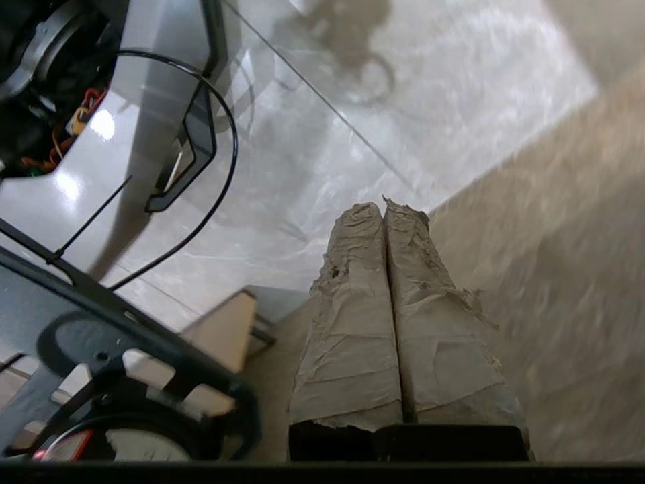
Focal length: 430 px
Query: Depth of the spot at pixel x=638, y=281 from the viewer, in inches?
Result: 17.5 inches.
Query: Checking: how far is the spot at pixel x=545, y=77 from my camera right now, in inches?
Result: 25.4 inches.
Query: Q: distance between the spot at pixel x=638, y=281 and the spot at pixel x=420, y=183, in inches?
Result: 16.0 inches.
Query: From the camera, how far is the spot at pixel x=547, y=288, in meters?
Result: 0.531 meters.
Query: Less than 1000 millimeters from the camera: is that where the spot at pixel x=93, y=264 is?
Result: Yes.
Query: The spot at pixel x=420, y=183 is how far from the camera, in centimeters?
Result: 78.5 centimeters.
